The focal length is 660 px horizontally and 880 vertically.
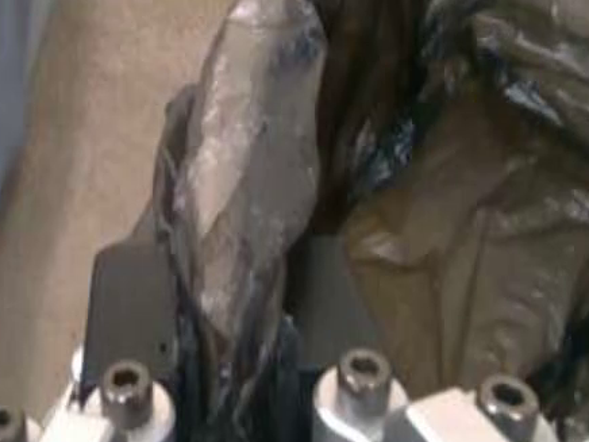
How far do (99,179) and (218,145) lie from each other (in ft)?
2.005

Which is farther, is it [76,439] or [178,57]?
[178,57]

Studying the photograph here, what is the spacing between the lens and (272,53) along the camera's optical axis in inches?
5.19

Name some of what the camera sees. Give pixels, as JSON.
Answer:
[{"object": "dark liner", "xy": [262, 161]}]

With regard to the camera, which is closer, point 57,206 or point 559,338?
point 559,338

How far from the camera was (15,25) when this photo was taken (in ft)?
1.999

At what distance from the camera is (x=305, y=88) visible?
0.442 ft

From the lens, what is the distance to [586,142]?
7.70 inches

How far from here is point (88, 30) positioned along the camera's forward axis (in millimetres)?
831

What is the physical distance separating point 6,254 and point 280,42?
590 mm

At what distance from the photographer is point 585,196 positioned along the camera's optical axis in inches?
7.92

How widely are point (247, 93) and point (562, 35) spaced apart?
0.106 m

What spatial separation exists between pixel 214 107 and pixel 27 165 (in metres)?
0.654

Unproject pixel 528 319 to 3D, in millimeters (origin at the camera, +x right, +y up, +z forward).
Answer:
(62, -20, 198)

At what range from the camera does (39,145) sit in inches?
28.64

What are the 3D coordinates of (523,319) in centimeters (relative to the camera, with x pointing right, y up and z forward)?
(6.1, -2.0, 19.8)

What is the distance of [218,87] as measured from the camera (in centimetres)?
12.7

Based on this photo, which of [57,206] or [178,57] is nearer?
[57,206]
